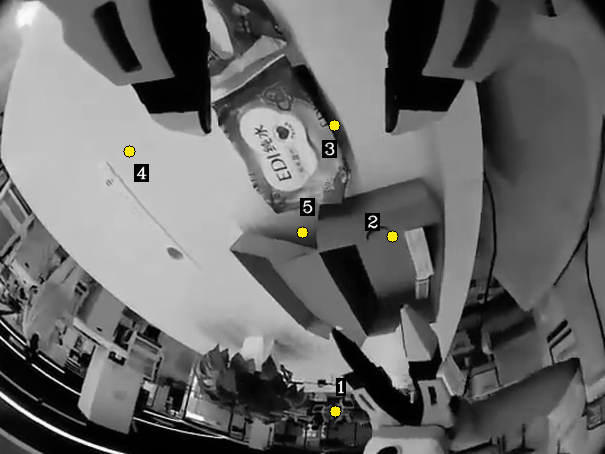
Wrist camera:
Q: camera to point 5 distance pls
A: 15.4 inches
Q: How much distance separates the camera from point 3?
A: 10.6 inches
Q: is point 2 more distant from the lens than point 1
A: no
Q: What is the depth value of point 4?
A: 11.8 inches
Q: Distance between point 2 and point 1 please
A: 239.3 inches
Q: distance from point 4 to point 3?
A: 12.7 inches
